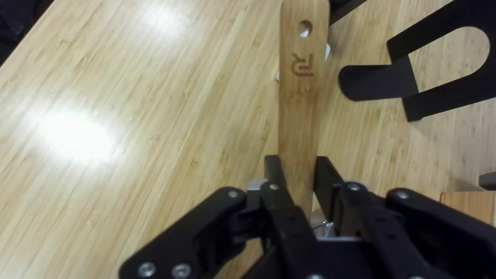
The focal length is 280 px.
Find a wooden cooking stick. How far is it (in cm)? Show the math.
Pixel: (302, 54)
Edges: (279, 106), (318, 109)
Size in pixels = √((318 - 279)² + (109 - 106)²) = 39 px
True size ≈ 2.1 cm
Distance = focal length × true size / size in pixels = 280 × 2.1 / 39 = 15.1 cm
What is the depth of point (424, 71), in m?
0.448
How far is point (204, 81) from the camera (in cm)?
28.5
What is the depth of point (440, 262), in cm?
10.4
